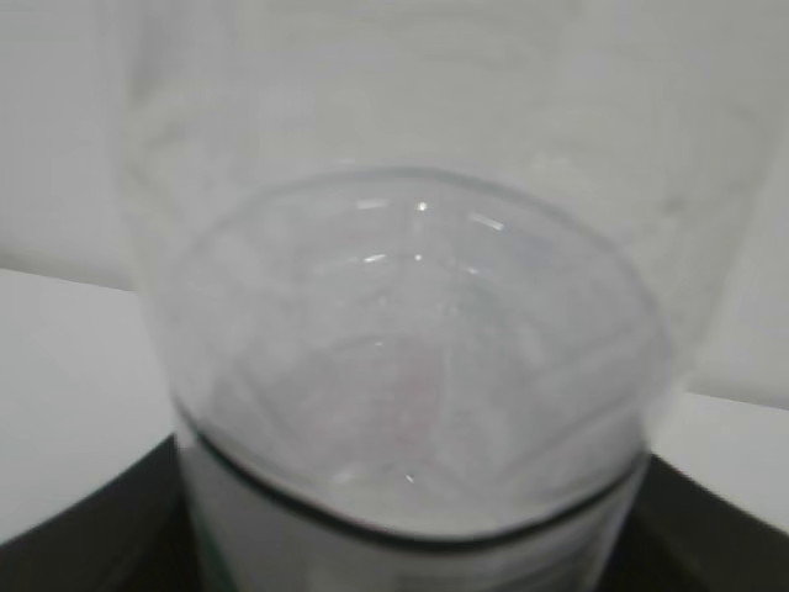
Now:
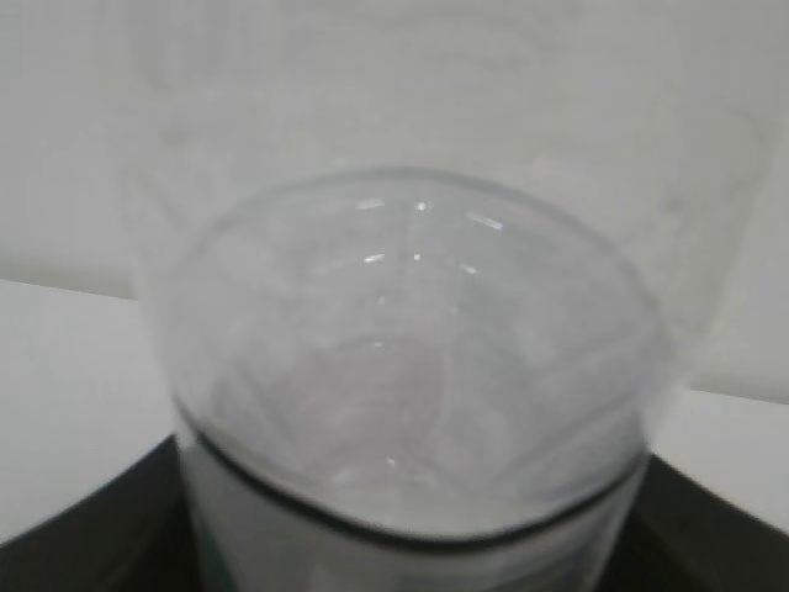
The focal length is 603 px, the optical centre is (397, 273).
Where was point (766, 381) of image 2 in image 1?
[761, 387]
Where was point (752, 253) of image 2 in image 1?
[748, 266]
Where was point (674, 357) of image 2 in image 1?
[675, 362]
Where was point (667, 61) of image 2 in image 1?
[669, 89]
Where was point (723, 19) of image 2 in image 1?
[720, 52]
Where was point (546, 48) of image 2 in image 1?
[558, 77]
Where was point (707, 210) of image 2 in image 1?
[705, 226]
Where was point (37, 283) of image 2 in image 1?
[84, 282]
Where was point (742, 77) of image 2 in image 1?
[738, 105]
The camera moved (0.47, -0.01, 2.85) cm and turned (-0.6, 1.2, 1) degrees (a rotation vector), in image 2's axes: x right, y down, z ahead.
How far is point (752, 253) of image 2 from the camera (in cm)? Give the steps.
Same point in image 1: (748, 266)
Lens distortion: small
Without the rotation = (748, 266) rotated by (0.6, -1.2, -1) degrees = (731, 254)
Parallax in x = 731 − 752 = -21 px
Pixels from centre = 731 − 397 = 334 px
Depth = (focal length × move right − pixels from centre × move ahead) ÷ parallax = (603 × 0.47 − 334 × 2.85) ÷ (-21) = (283.41 − 951.9) ÷ (-21) = -668.49 ÷ (-21) = 31.8 cm
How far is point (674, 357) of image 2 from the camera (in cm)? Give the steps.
Same point in image 1: (675, 362)
Lens distortion: small
Without the rotation = (675, 362) rotated by (0.6, -1.2, -1) degrees = (661, 350)
Parallax in x = 661 − 674 = -13 px
Pixels from centre = 661 − 397 = 264 px
Depth = (focal length × move right − pixels from centre × move ahead) ÷ parallax = (603 × 0.47 − 264 × 2.85) ÷ (-13) = (283.41 − 752.4) ÷ (-13) = -468.99 ÷ (-13) = 36.1 cm
